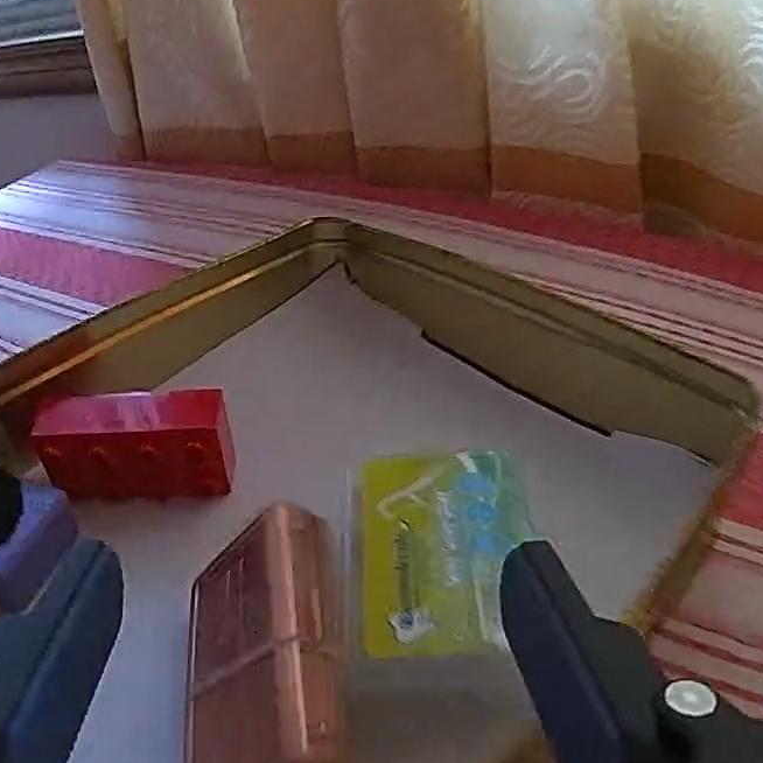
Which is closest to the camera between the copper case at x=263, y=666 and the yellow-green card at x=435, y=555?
copper case

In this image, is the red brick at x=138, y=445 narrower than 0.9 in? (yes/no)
No

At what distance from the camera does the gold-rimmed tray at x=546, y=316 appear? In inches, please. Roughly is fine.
9

